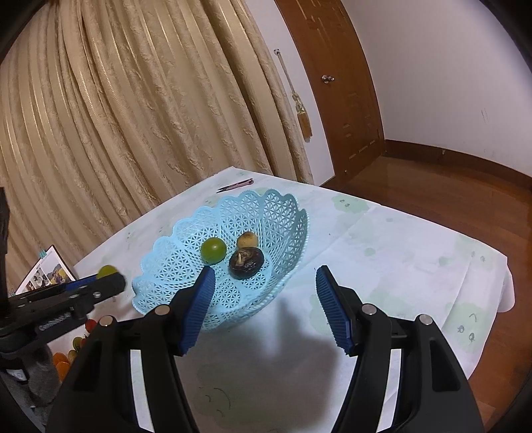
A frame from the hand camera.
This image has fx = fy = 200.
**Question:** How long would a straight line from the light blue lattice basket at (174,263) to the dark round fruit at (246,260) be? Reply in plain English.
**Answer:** Straight line: 11.5 centimeters.

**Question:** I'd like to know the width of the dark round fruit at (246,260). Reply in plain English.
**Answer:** About 4.0 centimeters.

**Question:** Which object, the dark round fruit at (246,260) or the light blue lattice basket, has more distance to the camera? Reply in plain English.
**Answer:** The light blue lattice basket is further away.

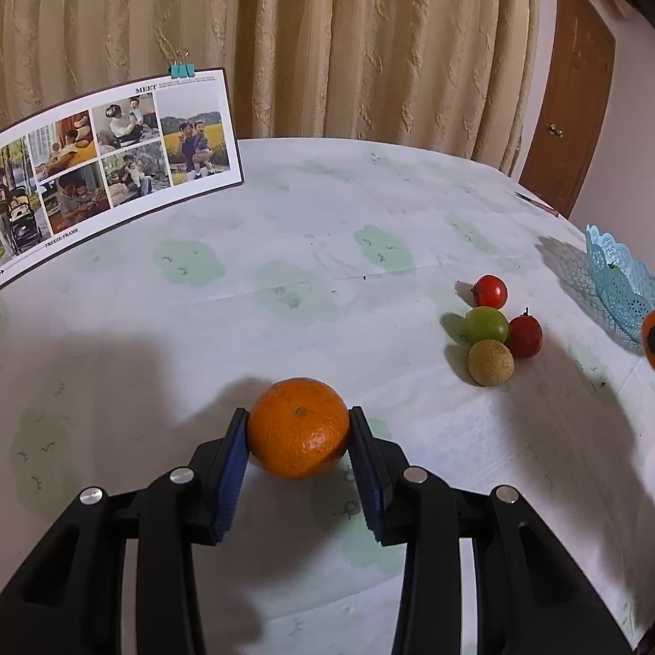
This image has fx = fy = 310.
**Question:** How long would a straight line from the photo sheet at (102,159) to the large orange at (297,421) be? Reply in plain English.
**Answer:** Straight line: 28.8 centimeters.

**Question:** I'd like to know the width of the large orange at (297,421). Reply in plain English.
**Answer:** About 3.5 centimeters.

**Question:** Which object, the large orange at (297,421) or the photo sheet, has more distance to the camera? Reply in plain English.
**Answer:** The photo sheet is further away.

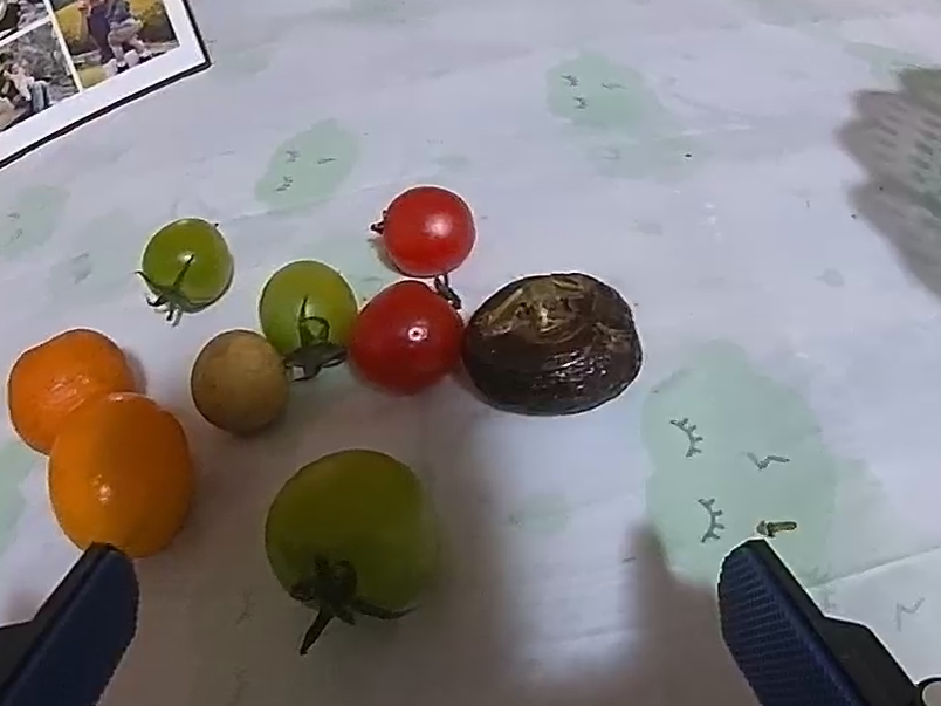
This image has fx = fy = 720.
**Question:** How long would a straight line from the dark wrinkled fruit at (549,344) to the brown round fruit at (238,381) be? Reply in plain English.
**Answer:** Straight line: 7.7 centimeters.

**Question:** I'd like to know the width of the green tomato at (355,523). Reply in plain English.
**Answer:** About 3.3 centimeters.

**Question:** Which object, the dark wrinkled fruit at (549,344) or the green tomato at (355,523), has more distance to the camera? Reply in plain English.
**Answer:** The dark wrinkled fruit is further away.

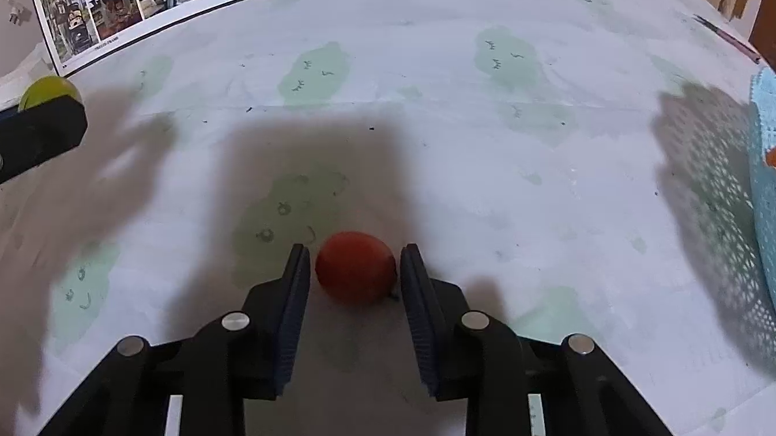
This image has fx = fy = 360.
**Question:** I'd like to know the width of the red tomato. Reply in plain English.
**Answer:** About 2.6 centimeters.

